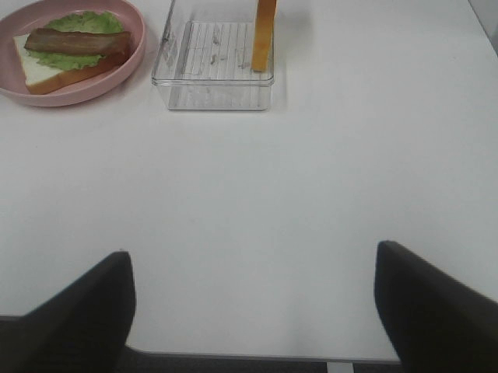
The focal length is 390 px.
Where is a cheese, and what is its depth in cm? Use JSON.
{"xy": [260, 54], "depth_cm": 45.8}
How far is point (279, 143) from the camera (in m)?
0.42
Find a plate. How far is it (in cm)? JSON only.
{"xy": [35, 15], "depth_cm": 53.6}
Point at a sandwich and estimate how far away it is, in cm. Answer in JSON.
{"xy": [78, 46], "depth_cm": 46.1}
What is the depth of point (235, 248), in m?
0.35
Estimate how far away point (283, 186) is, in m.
0.39
